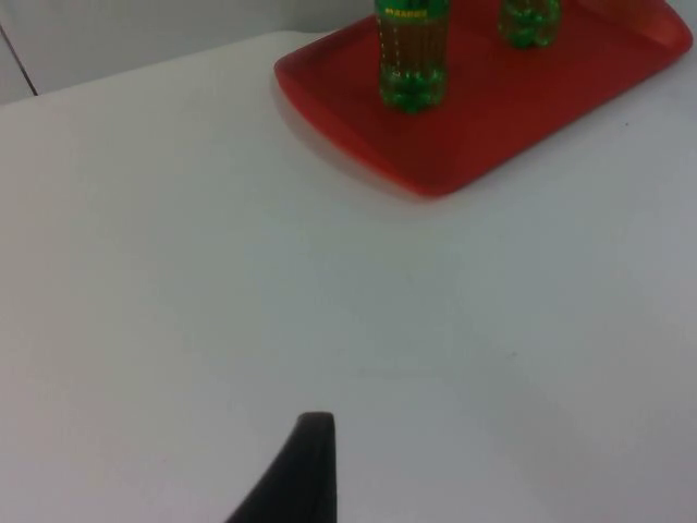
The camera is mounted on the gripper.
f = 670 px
The spot at column 486, row 257 vs the spot at column 252, row 64, which is nearer the lens? Answer in a sentence. Of the two, the spot at column 486, row 257 and the spot at column 252, row 64, the one nearest the camera is the spot at column 486, row 257.
Hey, which is nearer the camera, the spot at column 368, row 506 or the tray @ column 479, row 121? Answer in a sentence. Between the spot at column 368, row 506 and the tray @ column 479, row 121, the lens is nearest to the spot at column 368, row 506.
How far back from the lens is the spot at column 310, row 20? Round it. Answer in a sentence. From where the picture was taken, the spot at column 310, row 20 is about 0.75 m away.
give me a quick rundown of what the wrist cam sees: A mostly empty white surface, with a red tray at the top right holding two green-tinted bottles, both cut off by the top of the frame. A pale grey panel runs along the back at the upper left. A dark shape, probably part of the gripper, pokes in at the bottom edge.
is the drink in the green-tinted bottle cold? Can't tell its temperature from a photo.
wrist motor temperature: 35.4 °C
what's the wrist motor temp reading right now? 35.4 °C
